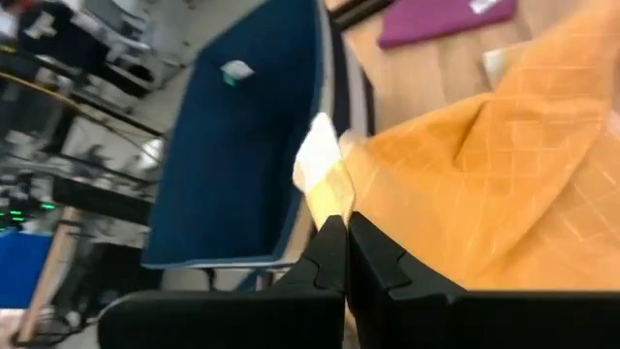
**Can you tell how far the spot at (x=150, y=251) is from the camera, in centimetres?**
42.9 cm

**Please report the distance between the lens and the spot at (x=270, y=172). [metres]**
0.631 m

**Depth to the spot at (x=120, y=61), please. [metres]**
3.233 m

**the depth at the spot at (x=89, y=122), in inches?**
105.0 in

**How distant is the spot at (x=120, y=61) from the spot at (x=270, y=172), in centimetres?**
344.4 cm

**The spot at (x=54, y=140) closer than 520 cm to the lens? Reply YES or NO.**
YES

